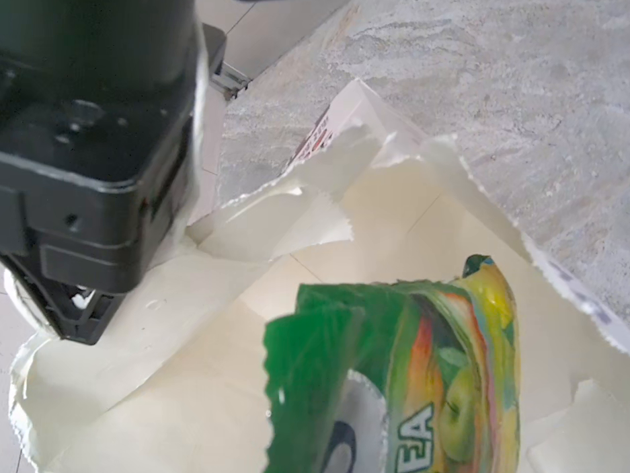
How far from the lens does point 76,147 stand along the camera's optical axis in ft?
0.270

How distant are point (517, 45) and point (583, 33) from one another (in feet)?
0.154

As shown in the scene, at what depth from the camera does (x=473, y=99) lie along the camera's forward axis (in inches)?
15.55

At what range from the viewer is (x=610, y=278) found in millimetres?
287

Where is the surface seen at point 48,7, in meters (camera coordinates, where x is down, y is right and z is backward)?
(-0.041, -0.052, -0.085)

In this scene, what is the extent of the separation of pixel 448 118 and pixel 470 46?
6.0cm

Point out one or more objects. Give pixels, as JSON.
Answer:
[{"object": "green candy packet", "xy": [448, 422]}]

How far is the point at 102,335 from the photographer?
0.163 metres

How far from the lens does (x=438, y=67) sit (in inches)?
17.09

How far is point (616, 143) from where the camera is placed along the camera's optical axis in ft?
1.012

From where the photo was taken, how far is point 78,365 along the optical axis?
174 millimetres

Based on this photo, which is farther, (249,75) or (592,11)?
(249,75)

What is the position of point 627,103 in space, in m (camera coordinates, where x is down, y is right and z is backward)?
(-0.076, 0.193, -0.311)

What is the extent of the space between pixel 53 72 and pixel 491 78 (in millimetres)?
366

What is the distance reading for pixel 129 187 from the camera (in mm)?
79

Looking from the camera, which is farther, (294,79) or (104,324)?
(294,79)

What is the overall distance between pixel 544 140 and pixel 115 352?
31.3cm
